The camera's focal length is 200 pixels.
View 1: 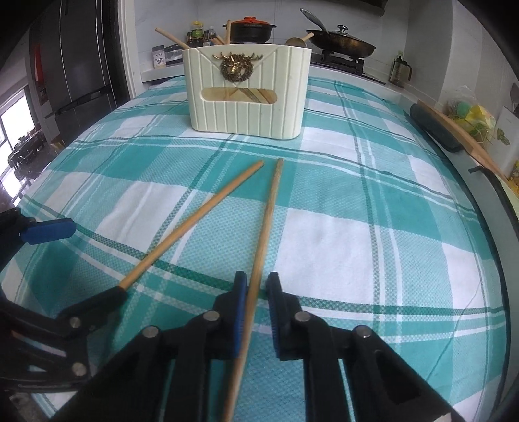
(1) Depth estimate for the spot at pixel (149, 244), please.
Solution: 14.0 centimetres
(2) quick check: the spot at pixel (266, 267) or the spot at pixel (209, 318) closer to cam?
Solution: the spot at pixel (209, 318)
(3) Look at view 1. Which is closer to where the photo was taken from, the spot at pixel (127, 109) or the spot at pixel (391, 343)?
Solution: the spot at pixel (391, 343)
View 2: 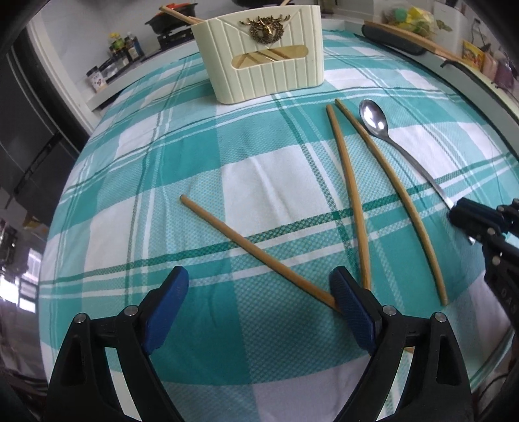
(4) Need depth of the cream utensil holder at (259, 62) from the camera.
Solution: 19.2 centimetres
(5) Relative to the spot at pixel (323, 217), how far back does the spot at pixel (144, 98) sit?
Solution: 22.2 centimetres
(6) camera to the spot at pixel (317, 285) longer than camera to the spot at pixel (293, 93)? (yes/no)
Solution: no
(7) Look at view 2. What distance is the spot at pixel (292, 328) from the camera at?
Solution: 10.3 centimetres
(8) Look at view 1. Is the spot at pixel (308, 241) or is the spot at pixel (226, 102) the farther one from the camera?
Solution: the spot at pixel (226, 102)
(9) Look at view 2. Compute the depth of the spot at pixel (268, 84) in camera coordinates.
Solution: 21.9 centimetres
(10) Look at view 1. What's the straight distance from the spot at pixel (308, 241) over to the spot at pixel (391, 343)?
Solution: 10.2 centimetres
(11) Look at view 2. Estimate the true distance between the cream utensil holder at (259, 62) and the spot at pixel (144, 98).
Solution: 32.6 centimetres
